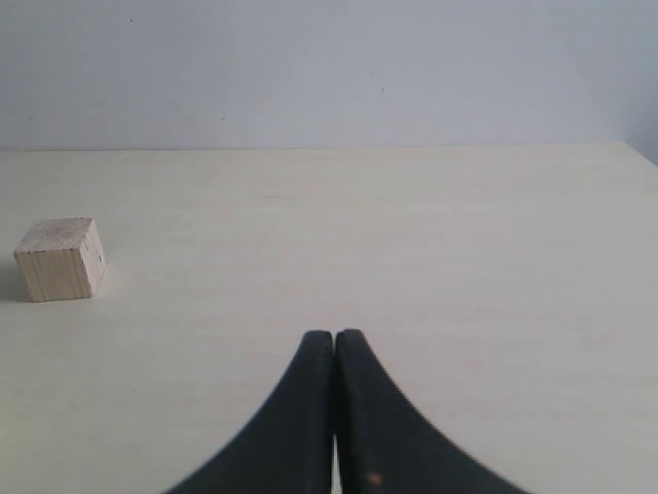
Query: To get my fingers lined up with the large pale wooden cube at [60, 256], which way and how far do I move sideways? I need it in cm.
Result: left 20.8 cm
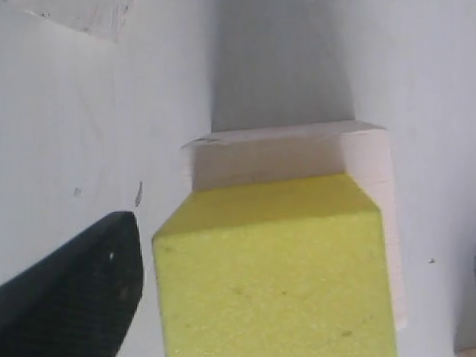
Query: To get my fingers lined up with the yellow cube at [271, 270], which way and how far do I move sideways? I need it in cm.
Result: left 1.0 cm
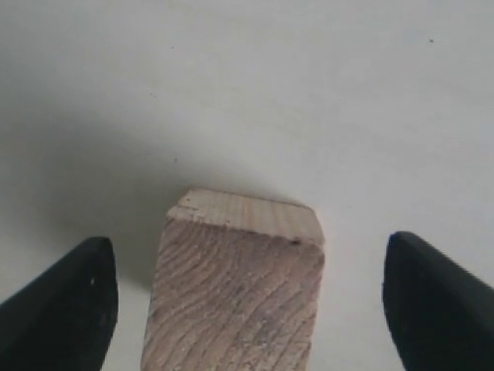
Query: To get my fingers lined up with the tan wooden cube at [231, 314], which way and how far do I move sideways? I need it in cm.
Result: left 0.5 cm
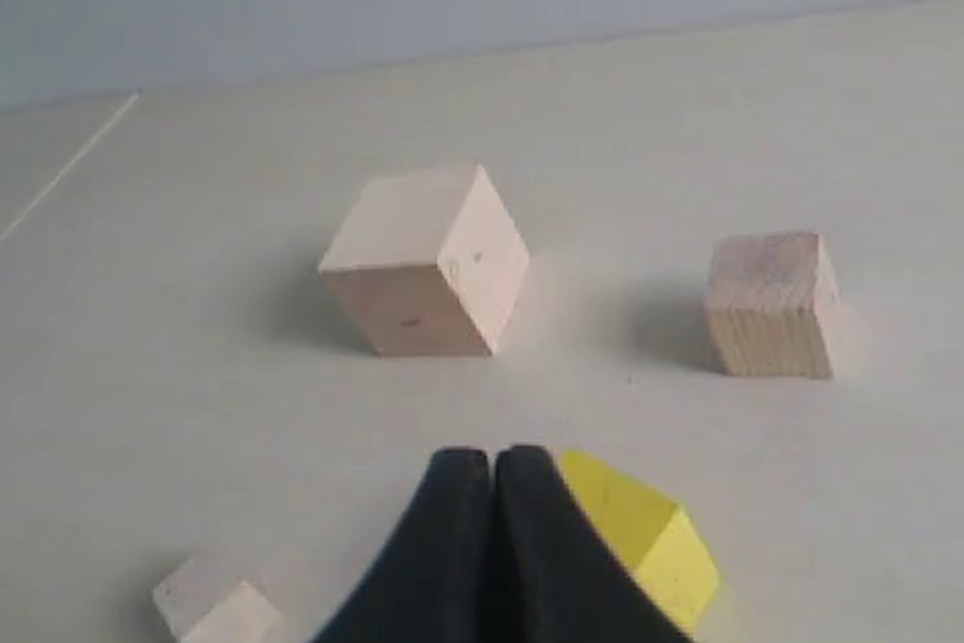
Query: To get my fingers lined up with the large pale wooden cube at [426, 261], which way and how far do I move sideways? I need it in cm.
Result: left 2.4 cm
